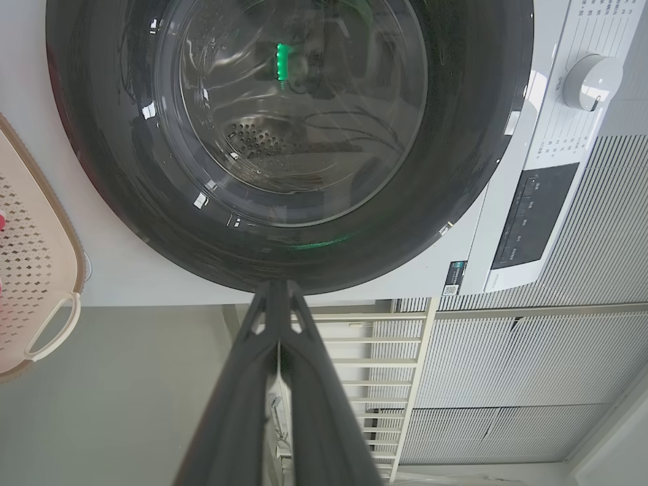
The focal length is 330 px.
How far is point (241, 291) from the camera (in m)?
0.508
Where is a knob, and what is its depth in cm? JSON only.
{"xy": [593, 78], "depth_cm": 43.1}
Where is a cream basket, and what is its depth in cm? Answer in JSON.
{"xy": [36, 252], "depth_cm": 48.0}
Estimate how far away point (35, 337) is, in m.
0.452
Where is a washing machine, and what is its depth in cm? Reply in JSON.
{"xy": [333, 144], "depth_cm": 44.7}
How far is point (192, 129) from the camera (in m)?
0.438
